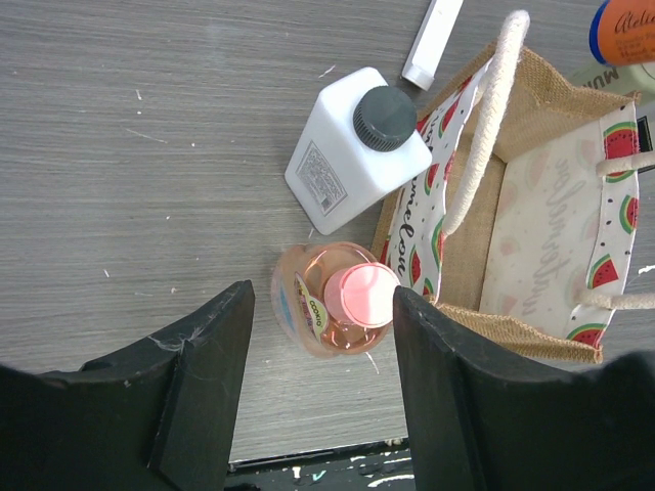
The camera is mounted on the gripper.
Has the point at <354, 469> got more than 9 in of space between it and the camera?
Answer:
yep
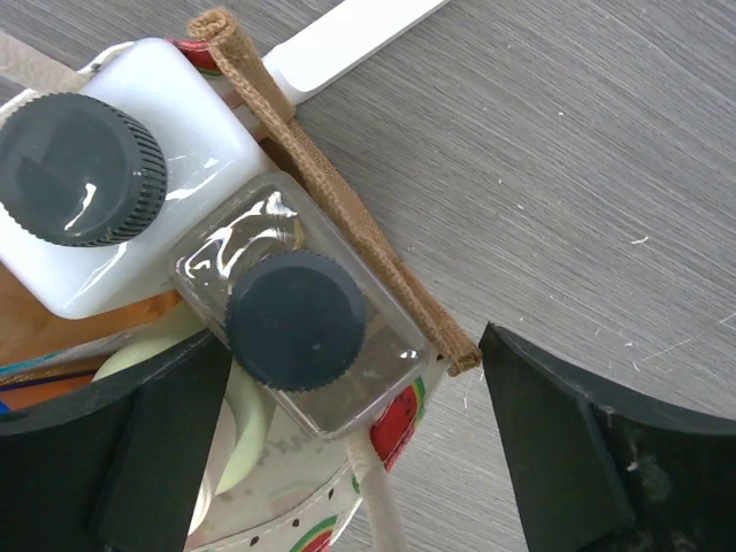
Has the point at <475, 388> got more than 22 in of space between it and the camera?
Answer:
nope
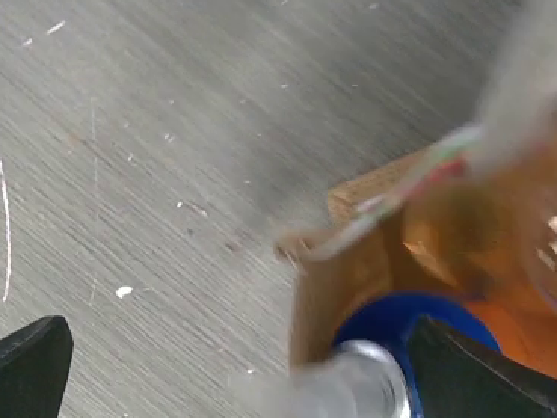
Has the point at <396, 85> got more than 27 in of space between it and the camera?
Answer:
nope
